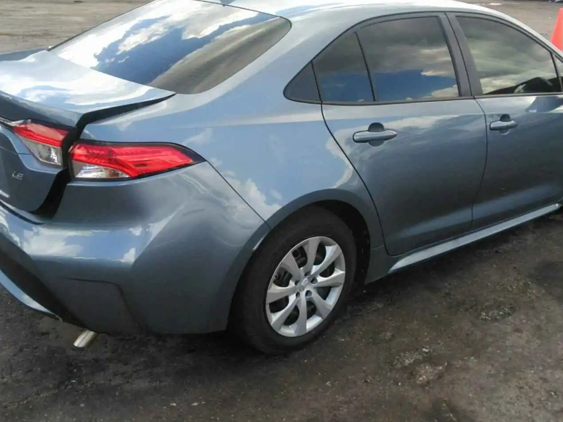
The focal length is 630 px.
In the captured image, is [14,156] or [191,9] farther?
[191,9]

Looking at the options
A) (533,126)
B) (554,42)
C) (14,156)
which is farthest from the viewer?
(554,42)

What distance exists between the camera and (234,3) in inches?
129

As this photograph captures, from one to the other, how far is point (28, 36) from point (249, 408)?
11.5 m

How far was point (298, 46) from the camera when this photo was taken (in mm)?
2849

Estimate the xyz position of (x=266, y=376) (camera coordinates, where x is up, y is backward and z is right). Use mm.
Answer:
(-751, -2910, -68)

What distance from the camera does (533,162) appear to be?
3.90m

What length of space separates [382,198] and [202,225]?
102 centimetres

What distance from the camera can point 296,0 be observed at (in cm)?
324

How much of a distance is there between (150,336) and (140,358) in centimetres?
14

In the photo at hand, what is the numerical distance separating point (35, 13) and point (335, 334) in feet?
53.3

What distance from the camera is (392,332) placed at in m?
3.27

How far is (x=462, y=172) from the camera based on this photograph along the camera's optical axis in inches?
136

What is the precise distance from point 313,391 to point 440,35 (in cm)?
199

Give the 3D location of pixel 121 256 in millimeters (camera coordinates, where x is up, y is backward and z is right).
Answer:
(-168, -2375, -600)

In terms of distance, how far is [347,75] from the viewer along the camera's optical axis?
3.00 metres

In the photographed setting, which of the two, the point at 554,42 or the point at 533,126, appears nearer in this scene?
the point at 533,126

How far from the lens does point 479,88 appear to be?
3.54m

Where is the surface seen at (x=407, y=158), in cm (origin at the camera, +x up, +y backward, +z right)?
(26, -313, 63)

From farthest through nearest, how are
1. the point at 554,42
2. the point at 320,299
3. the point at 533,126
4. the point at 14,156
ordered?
the point at 554,42 > the point at 533,126 > the point at 320,299 > the point at 14,156

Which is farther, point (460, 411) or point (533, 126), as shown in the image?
point (533, 126)

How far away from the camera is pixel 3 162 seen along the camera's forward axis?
8.58ft

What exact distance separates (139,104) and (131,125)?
134mm
